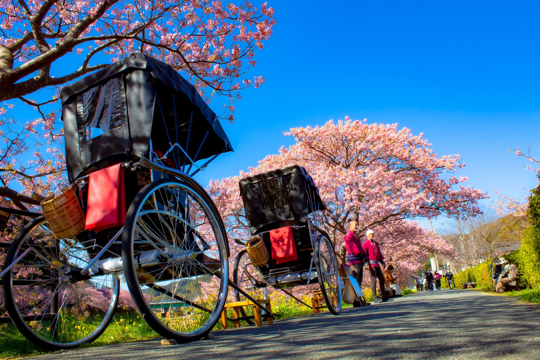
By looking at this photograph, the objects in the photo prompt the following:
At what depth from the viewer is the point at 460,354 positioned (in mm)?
1333

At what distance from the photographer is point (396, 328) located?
2.33 metres

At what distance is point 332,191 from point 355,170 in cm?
150

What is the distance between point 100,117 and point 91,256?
1.23 m

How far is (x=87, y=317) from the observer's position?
3438mm

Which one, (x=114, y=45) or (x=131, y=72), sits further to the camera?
(x=114, y=45)

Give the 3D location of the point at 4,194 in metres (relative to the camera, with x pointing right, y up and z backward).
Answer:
(-3.98, -0.21, -4.86)

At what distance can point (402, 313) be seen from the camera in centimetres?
395

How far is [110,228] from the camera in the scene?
2604mm

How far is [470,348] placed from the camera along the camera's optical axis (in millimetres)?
1452

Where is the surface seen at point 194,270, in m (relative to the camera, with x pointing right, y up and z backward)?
(-0.64, -0.77, -2.74)

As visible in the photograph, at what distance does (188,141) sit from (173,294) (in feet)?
5.02

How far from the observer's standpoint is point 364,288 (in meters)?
18.7

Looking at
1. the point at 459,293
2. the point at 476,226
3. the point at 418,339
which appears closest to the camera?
the point at 418,339

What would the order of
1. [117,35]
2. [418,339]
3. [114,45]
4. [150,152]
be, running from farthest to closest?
1. [114,45]
2. [117,35]
3. [150,152]
4. [418,339]

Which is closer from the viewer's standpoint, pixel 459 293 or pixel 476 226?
pixel 459 293

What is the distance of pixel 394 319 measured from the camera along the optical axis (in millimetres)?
3176

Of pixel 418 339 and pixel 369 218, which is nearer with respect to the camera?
pixel 418 339

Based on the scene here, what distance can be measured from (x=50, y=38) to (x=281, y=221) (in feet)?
16.7

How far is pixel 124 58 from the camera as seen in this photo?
274cm

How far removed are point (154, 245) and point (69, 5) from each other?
696 cm

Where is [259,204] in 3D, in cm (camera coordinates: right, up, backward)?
(-19, -44, -585)

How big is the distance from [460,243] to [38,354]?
47442mm
